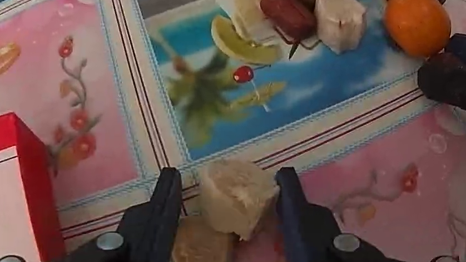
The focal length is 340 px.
* **required jaw opening for the beige chunk at (237, 189) (meters):** 0.025
